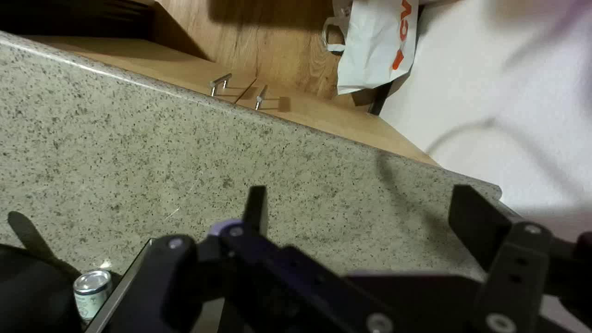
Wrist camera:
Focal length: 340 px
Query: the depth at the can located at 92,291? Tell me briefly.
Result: Roughly 52.2 cm.
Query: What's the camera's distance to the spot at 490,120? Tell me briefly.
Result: I'd estimate 63.6 cm.
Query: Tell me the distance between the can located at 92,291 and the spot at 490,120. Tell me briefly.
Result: It comes to 74.0 cm.
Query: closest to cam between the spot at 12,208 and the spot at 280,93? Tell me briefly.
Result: Closer: the spot at 12,208
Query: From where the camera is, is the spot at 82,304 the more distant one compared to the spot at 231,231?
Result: yes
